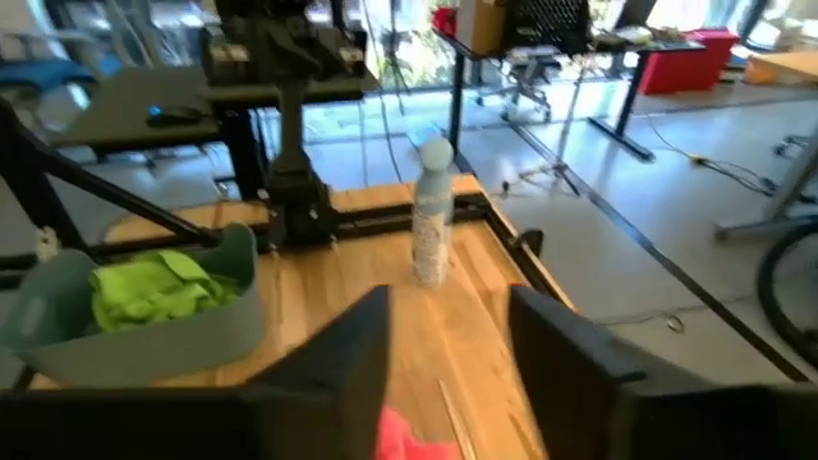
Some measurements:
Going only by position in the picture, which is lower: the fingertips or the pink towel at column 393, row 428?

the pink towel at column 393, row 428

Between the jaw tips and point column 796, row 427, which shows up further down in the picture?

point column 796, row 427

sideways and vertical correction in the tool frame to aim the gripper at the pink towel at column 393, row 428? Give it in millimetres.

35 millimetres left; 270 millimetres down

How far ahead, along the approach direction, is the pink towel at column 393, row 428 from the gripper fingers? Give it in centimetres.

21.5 centimetres

